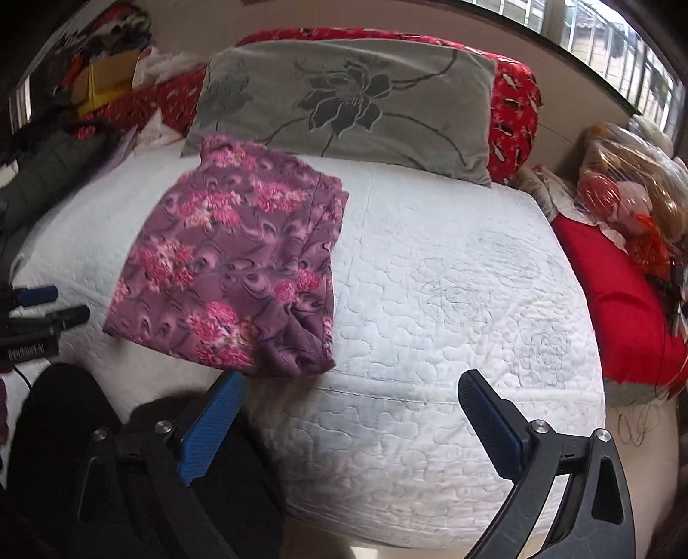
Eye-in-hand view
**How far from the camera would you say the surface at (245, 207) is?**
0.25 metres

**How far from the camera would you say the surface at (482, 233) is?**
0.33 metres

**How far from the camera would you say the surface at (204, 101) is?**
0.40 metres

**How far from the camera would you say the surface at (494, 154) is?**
0.48 metres

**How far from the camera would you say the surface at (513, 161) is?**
0.48 metres

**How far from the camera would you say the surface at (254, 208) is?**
0.25 metres

